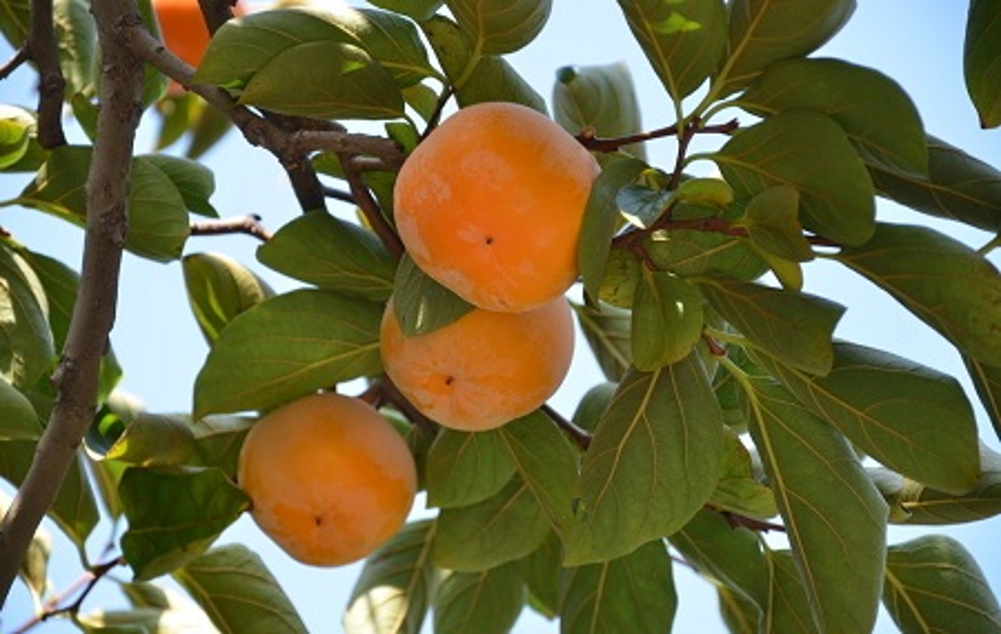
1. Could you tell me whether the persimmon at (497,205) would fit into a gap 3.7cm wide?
no
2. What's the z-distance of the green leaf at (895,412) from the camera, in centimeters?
around 87cm
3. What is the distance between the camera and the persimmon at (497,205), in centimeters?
around 82cm
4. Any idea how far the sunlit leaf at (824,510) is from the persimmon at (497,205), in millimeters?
around 180mm
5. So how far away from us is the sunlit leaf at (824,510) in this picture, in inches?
around 35in
